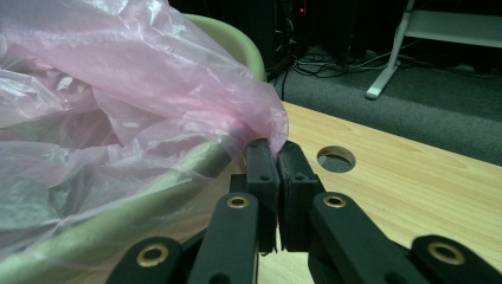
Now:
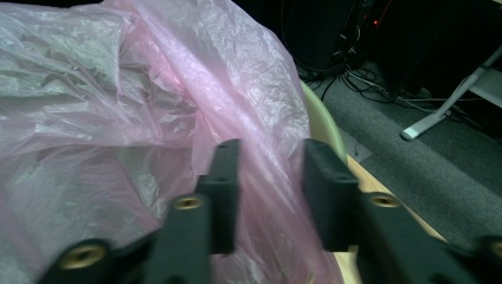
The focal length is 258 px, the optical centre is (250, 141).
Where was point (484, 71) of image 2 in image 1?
[410, 14]
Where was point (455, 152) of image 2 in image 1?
[419, 93]
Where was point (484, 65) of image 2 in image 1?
[408, 9]
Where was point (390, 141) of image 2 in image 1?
[359, 106]
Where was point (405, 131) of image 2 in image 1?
[368, 92]
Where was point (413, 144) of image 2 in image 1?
[381, 101]
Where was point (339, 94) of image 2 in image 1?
[296, 83]
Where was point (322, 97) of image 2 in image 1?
[282, 92]
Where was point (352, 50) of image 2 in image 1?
[291, 41]
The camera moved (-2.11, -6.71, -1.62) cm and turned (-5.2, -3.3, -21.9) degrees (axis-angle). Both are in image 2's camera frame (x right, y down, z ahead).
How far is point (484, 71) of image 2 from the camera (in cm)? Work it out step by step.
In image 1: (410, 14)
Lens distortion: small
With the camera's turn undone = (410, 14) rotated by (5.2, 3.3, 21.9) degrees = (482, 57)
Shift in y = 57 - 71 = -14 px
Pixels from centre = 57 - 141 = -84 px
Depth = (focal length · move down - pixels from centre · move ahead) / shift = (258 · (-6.71) - (-84) · (-1.62)) / (-14) = (-1731.18 - 136.08) / (-14) = -1867.26 / (-14) = 133.4 cm
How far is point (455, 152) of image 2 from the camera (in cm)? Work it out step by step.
In image 1: (419, 93)
Lens distortion: small
With the camera's turn undone = (419, 93) rotated by (5.2, 3.3, 21.9) degrees = (453, 140)
Shift in y = 140 - 152 = -12 px
Pixels from centre = 140 - 141 = -1 px
Depth = (focal length · move down - pixels from centre · move ahead) / shift = (258 · (-6.71) - (-1) · (-1.62)) / (-12) = (-1731.18 - 1.62) / (-12) = -1732.8 / (-12) = 144.4 cm
